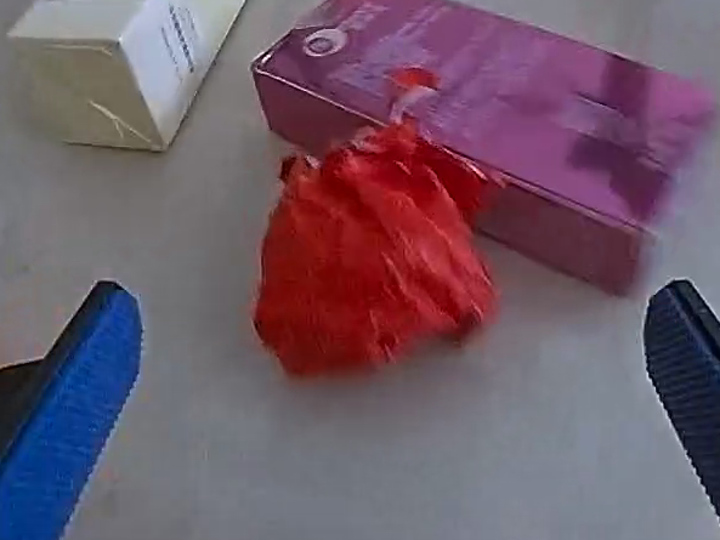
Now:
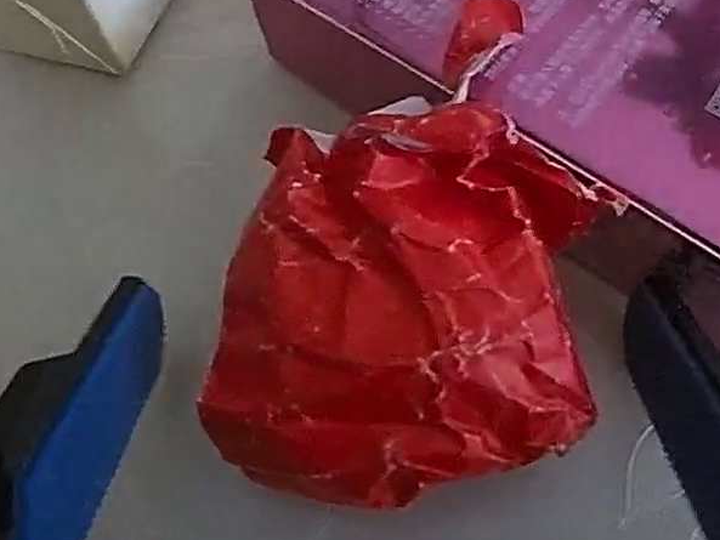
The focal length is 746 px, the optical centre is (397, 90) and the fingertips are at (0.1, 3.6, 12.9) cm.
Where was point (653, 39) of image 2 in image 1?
[525, 86]
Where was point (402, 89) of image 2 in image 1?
[359, 127]
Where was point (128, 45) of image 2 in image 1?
[168, 129]
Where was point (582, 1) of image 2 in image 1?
[478, 67]
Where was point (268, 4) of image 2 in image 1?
[270, 89]
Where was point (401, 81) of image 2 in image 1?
[359, 124]
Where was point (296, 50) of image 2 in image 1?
[289, 119]
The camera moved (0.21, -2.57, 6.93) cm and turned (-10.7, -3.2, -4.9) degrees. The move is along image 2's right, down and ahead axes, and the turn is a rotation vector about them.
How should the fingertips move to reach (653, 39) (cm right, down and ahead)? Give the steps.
In image 1: (525, 86)
Lens distortion: small
Without the rotation = (525, 86) rotated by (10.7, 3.2, 4.9) degrees = (577, -43)
Parallax in y = -43 - 39 = -82 px
Pixels from centre = -43 - 90 = -133 px
Depth = (focal length × move down - pixels from centre × move ahead) / parallax = (746 × (-2.57) - (-133) × 6.93) / (-82) = (-1917.22 - (-921.69)) / (-82) = -995.53 / (-82) = 12.1 cm
Right of the camera ≈ 4.4 cm
Down from the camera ≈ -0.9 cm
From the fingertips = (right, down, depth) - fingertips = (4.4, -0.9, 12.1) - (0.1, 3.6, 12.9) = (4.3, -4.5, -0.8) cm
Is that point where the fingertips would close? no
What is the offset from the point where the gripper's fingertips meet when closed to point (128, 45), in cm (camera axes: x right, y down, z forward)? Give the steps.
In image 1: (168, 129)
Lens distortion: small
Without the rotation = (168, 129) rotated by (10.7, 3.2, 4.9) degrees = (214, -28)
Parallax in x = 214 - 128 = 86 px
Pixels from centre = 214 - 397 = -183 px
Depth = (focal length × move right - pixels from centre × move ahead) / parallax = (746 × 0.21 - (-183) × 6.93) / 86 = (156.66 - (-1268.19)) / 86 = 1424.85 / 86 = 16.6 cm
Right of the camera ≈ -6.3 cm
Down from the camera ≈ -1.1 cm
From the fingertips = (right, down, depth) - fingertips = (-6.3, -1.1, 16.6) - (0.1, 3.6, 12.9) = (-6.4, -4.7, 3.7) cm
Is that point where the fingertips would close? no
